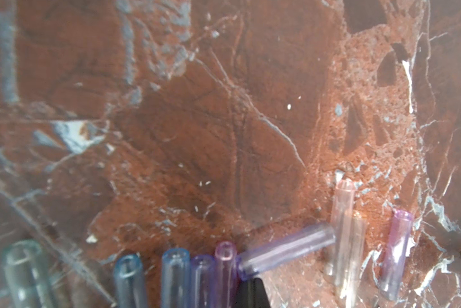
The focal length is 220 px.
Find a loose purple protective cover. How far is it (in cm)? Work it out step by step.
Location: (287, 247)
Edges: (281, 239), (290, 260)
Apparent size = √((290 − 281)² + (260 − 239)²) = 23 px
Actual size ≈ 1.0 cm
Depth = focal length × actual size / apparent size = 220 × 1.0 / 23 = 9.6 cm
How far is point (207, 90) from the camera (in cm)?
8.1
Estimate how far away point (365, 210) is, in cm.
11.9
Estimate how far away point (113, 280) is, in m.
0.078
